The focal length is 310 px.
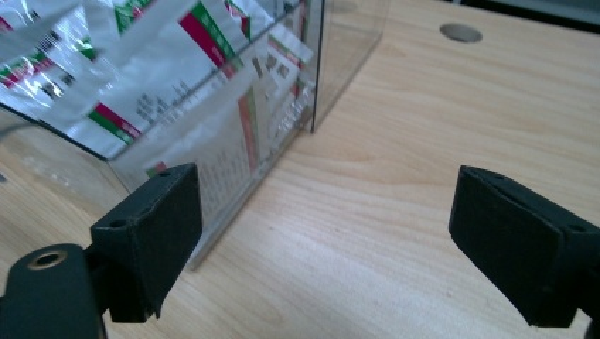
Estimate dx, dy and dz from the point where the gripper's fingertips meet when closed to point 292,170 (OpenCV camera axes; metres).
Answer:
(-0.014, -0.006, 0.105)

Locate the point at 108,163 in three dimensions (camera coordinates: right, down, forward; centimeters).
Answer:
(-6.4, -0.2, 10.3)

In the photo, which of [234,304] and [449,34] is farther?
[449,34]

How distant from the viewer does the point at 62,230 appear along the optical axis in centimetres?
18.4

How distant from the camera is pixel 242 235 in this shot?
0.182m

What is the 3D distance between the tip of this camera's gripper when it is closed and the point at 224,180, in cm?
6.5

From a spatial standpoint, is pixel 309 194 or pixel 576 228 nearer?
pixel 576 228

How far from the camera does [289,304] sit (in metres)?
0.158

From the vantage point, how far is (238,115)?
0.477 feet

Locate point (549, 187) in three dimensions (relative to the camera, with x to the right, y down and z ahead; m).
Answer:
(0.178, 0.013, 0.217)

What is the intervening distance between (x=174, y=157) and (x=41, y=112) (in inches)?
2.41

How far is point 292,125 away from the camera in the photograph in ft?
0.705

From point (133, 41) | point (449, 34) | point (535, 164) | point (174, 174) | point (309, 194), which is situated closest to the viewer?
point (174, 174)

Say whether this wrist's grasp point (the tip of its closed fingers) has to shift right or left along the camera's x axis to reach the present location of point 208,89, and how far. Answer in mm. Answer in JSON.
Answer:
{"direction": "left", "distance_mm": 44}

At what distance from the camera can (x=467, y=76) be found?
0.305 metres

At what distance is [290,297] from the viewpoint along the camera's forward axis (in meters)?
0.160

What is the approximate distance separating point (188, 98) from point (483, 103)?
266 millimetres

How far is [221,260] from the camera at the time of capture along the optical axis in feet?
0.563

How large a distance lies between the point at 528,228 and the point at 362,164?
15.8 cm

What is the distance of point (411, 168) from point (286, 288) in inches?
4.86

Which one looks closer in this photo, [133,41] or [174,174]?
[174,174]

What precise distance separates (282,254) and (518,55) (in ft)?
1.136

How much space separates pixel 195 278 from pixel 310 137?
0.129 meters

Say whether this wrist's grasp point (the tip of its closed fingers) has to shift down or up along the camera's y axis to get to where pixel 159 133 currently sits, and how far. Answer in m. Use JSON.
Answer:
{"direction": "up", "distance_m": 0.020}

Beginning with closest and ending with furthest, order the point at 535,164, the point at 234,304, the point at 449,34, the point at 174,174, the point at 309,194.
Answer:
1. the point at 174,174
2. the point at 234,304
3. the point at 309,194
4. the point at 535,164
5. the point at 449,34

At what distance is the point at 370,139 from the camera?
24.0 centimetres

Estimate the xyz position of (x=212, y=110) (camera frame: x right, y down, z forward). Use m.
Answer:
(-0.036, -0.024, 0.128)
